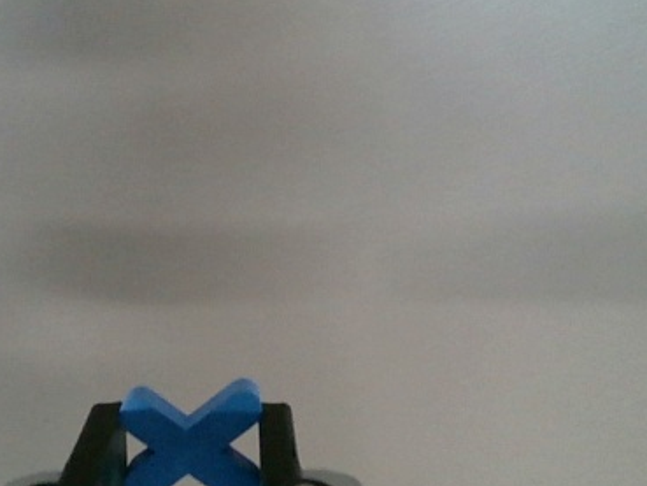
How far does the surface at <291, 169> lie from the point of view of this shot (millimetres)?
I'd say 254 millimetres.

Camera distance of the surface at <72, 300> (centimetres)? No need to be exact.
The depth is 27 centimetres.

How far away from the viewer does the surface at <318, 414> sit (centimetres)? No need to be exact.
The surface at <318, 414> sits about 29 centimetres away.

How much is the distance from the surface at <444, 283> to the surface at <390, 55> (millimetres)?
The distance is about 91 millimetres.

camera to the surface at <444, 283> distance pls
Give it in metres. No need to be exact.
0.27 metres, roughly.

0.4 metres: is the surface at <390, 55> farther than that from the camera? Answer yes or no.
No.

